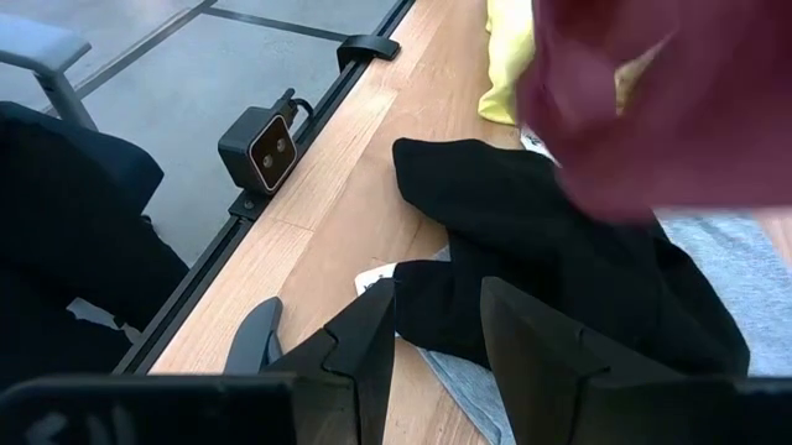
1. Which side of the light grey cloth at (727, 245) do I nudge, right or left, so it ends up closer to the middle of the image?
right
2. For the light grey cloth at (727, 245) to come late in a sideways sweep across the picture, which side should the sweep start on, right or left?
left
